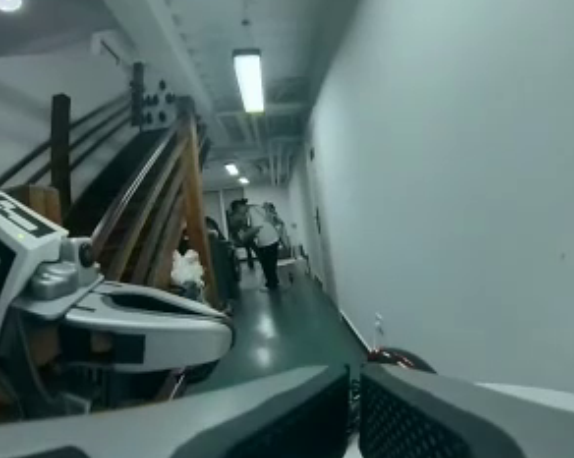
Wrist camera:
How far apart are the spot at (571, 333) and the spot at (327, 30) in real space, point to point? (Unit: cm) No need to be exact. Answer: 242 centimetres
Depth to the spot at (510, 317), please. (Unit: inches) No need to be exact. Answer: 22 inches
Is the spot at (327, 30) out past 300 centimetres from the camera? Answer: nope
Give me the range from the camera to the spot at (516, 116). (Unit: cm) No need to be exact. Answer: 47 centimetres
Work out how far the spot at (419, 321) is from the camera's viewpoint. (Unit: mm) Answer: 1090 millimetres
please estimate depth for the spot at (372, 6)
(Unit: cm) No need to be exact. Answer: 116 centimetres
